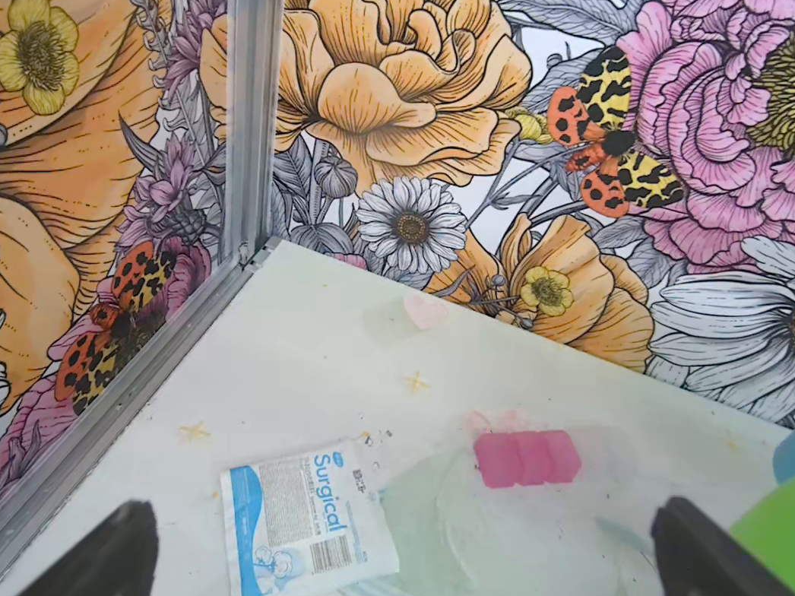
Prompt: Should a stitched panorama frame go on the right or left edge to reveal more space on the white-and-blue Surgical packet seen at (304, 527)'s side of the gripper?
Response: left

Prompt: To switch this shot from landscape to portrait, suppose you rotate it a quarter turn to the right, clockwise. Would the white-and-blue Surgical packet seen at (304, 527) then sit above or below the pink block seen at (526, 457)?
Response: above

